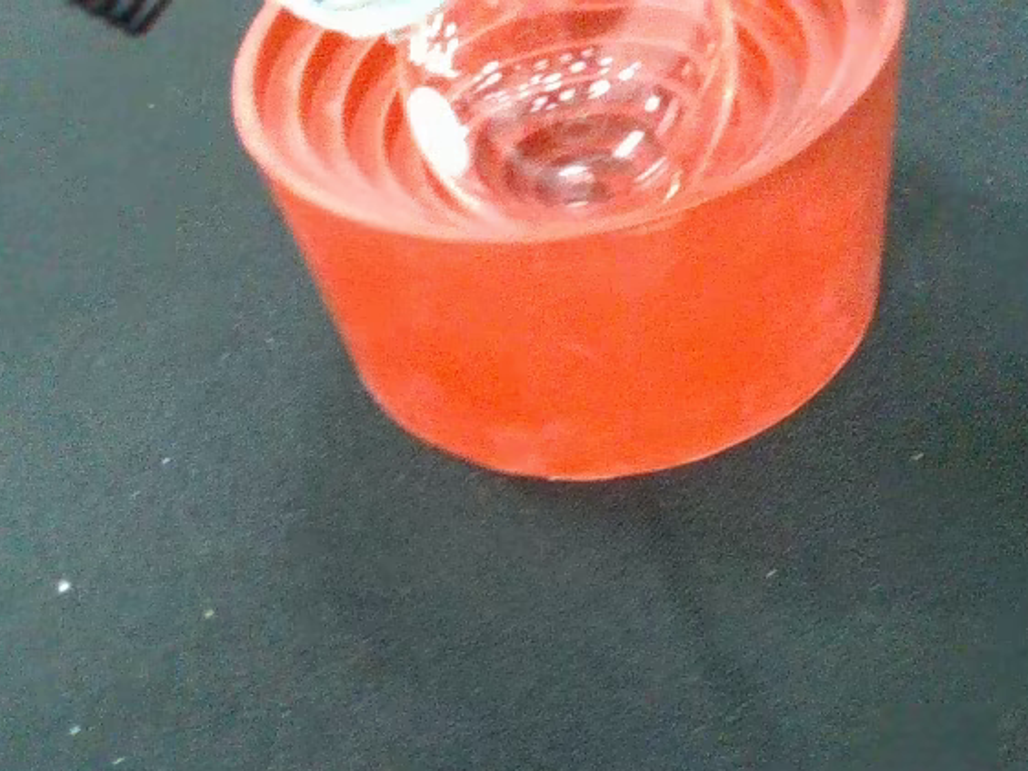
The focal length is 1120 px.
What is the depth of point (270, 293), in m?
0.208
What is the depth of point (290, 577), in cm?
16.8
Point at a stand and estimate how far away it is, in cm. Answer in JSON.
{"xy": [585, 328], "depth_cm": 14.4}
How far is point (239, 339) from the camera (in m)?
0.202
